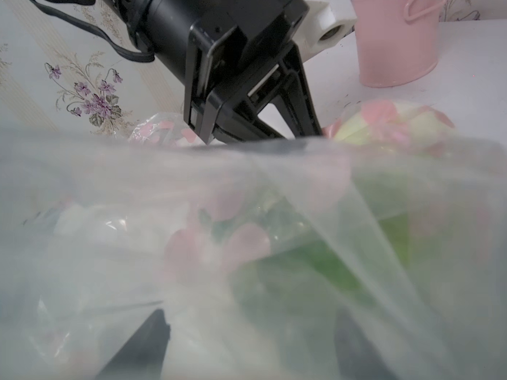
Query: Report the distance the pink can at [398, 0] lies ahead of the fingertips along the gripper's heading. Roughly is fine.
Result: About 0.26 m.
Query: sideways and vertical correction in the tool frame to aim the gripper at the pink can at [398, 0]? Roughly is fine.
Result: The gripper should go 0.16 m to the right and 0.14 m up.
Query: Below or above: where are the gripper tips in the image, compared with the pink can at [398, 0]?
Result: The gripper tips appear below the pink can at [398, 0] in the image.
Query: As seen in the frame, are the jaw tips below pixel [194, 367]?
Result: No.
